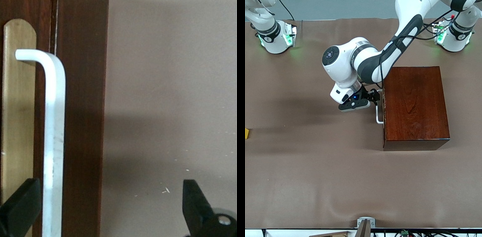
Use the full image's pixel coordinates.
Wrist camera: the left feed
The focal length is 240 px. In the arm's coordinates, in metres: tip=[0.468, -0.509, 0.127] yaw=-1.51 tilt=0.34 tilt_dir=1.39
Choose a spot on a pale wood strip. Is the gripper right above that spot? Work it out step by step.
Pale wood strip: pixel (19, 123)
Spot straight below the gripper: (154, 150)
Offset right in the image ≈ -0.062 m
Offset up in the image ≈ 0.047 m
Image right, in the arm's axes = (cos(yaw), sin(yaw)) = (cos(-1.51), sin(-1.51)) = (0.061, -0.998)
Image up, in the arm's axes = (-sin(yaw), cos(yaw)) = (0.998, 0.061)
Move = offset right × image right + offset up × image up = -0.062 × (0.061, -0.998) + 0.047 × (0.998, 0.061) = (0.043, 0.065) m
Goal = tip + move = (0.468, -0.509) + (0.043, 0.065) = (0.511, -0.444) m
Length of the move = √(0.043² + 0.065²) = 0.078 m
Lined up (within 0.02 m)? 0.078 ≥ 0.02, so no
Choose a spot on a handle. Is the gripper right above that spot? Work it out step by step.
Handle: pixel (54, 148)
Spot straight below the gripper: (154, 150)
Offset right in the image ≈ -0.030 m
Offset up in the image ≈ 0.032 m
Image right, in the arm's axes = (cos(yaw), sin(yaw)) = (cos(-1.51), sin(-1.51)) = (0.061, -0.998)
Image up, in the arm's axes = (-sin(yaw), cos(yaw)) = (0.998, 0.061)
Move = offset right × image right + offset up × image up = -0.030 × (0.061, -0.998) + 0.032 × (0.998, 0.061) = (0.030, 0.032) m
Goal = tip + move = (0.468, -0.509) + (0.030, 0.032) = (0.498, -0.477) m
Length of the move = √(0.030² + 0.032²) = 0.044 m
Lined up (within 0.02 m)? 0.044 ≥ 0.02, so no
